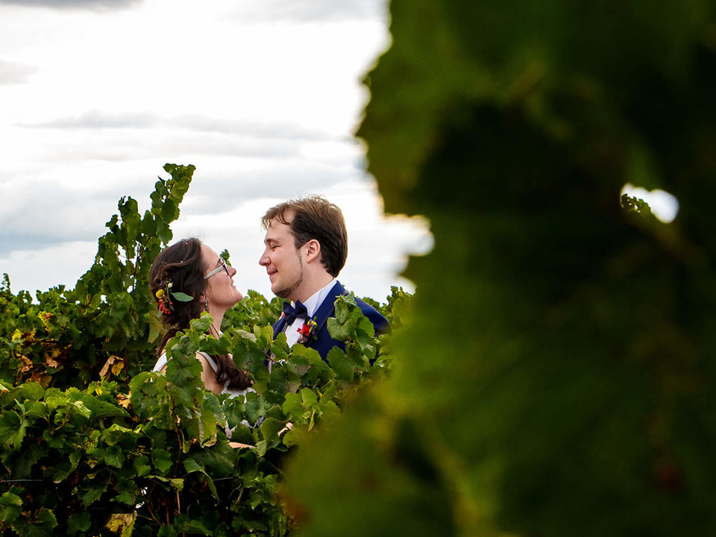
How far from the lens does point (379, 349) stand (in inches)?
201

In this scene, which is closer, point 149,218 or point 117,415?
point 117,415

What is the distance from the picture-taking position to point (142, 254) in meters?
9.33

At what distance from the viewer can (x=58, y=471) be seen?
456cm

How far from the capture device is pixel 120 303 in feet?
29.7

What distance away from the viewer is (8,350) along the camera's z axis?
8571 millimetres

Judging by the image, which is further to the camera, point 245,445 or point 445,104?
point 245,445

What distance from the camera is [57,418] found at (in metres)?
4.57

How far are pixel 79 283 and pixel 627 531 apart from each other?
9.31 meters

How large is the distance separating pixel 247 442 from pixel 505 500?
432 cm

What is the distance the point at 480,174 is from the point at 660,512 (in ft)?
0.59

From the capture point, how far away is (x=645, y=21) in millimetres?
539

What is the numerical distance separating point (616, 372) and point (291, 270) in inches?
311

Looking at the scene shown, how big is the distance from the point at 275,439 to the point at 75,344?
5.22 m

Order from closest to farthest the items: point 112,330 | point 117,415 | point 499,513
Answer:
point 499,513 → point 117,415 → point 112,330

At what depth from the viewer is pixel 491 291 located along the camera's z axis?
21.2 inches

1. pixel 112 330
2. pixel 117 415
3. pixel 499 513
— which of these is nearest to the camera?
pixel 499 513

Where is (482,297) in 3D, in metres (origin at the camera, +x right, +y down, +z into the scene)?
(0.06, 0.01, 0.54)

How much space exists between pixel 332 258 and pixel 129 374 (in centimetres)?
202

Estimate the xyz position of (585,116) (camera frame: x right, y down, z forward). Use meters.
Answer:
(0.11, -0.07, 0.54)

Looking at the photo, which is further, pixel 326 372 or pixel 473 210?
pixel 326 372

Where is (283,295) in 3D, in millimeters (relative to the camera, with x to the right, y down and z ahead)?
(-576, 212, 8467)

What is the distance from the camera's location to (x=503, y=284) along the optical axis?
54 cm
